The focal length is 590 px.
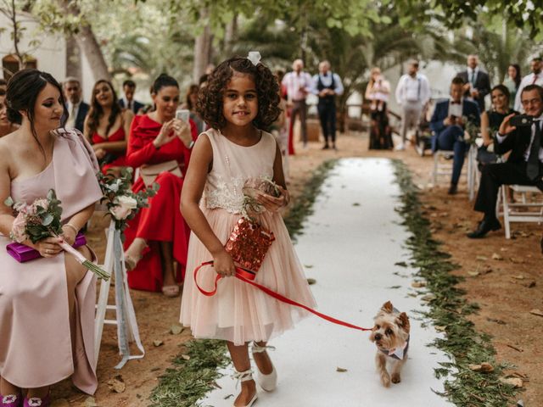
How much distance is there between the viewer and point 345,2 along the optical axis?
8.66 metres

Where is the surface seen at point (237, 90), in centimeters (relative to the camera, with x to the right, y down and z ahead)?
(-17, -58, 303)

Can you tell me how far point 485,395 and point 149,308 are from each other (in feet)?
9.45

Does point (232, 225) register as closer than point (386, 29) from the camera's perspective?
Yes

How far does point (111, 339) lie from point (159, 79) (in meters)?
2.37

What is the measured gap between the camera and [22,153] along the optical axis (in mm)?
3596

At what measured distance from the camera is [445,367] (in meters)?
3.84

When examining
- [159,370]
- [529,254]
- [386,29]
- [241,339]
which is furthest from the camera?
[386,29]

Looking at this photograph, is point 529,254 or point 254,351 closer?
point 254,351

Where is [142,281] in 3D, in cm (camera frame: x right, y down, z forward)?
(-121, 73, 558)

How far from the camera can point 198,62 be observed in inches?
539

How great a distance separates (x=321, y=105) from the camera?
603 inches

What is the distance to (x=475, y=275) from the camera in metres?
5.73

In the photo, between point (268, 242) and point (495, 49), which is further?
point (495, 49)

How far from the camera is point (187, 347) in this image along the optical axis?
4297 mm

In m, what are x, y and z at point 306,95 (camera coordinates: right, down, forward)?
(0.94, -2.90, 15.85)

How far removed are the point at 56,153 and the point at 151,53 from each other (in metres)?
22.2

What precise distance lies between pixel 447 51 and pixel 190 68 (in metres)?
9.75

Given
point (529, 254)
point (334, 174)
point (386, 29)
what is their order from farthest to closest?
point (386, 29), point (334, 174), point (529, 254)

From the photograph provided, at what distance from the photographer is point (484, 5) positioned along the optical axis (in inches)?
298

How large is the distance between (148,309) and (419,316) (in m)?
2.29

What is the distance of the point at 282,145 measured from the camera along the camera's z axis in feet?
37.2

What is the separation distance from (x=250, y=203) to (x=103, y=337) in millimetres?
2146
